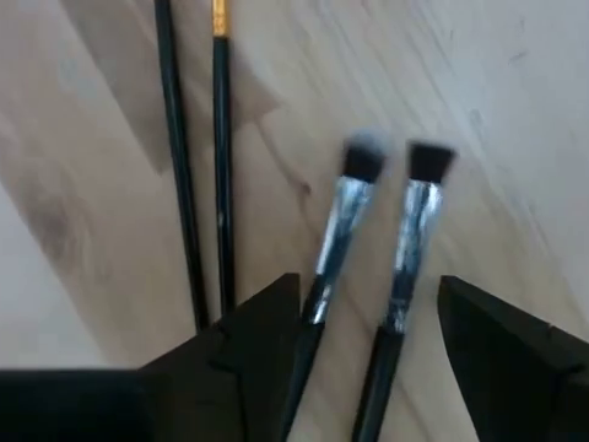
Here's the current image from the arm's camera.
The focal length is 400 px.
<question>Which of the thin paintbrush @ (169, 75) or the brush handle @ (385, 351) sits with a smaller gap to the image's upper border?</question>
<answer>the thin paintbrush</answer>
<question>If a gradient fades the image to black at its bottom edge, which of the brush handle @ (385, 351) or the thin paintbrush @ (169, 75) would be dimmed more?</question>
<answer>the brush handle</answer>
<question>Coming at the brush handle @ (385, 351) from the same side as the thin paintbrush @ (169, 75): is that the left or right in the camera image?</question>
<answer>left</answer>
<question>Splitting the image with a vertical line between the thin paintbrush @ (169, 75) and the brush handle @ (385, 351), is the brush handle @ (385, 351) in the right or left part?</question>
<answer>right</answer>
